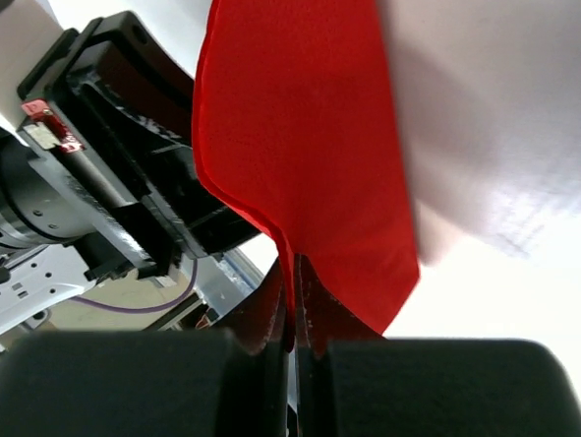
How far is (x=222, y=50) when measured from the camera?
0.108 m

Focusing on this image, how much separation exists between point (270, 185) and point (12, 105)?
0.280 ft

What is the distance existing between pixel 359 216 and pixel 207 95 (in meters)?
0.075

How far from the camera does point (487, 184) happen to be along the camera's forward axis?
0.450 ft

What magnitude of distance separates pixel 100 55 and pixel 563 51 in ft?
0.435

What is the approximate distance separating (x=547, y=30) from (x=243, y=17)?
0.081 metres

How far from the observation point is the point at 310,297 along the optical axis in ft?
0.317

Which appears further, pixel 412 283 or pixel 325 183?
pixel 412 283

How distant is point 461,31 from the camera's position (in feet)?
0.363

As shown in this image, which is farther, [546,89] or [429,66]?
[429,66]

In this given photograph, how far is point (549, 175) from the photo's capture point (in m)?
0.116

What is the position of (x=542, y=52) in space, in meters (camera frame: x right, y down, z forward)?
(0.066, -0.043, 0.098)

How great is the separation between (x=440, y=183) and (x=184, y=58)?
205mm

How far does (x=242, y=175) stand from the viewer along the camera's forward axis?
4.54 inches

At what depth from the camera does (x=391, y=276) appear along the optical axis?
175mm

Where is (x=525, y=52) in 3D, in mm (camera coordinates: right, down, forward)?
(64, -45, 101)

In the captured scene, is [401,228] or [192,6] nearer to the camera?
[401,228]

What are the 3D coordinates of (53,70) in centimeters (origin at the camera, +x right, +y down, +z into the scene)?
(-7.7, -4.8, 12.3)

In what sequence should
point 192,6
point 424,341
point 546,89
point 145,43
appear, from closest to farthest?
point 424,341, point 546,89, point 145,43, point 192,6

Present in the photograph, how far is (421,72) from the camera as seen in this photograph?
5.10 inches

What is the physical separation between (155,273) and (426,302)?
5.70 inches

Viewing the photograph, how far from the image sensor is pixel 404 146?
0.512 feet

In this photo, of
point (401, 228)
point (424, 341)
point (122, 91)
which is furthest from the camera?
point (401, 228)
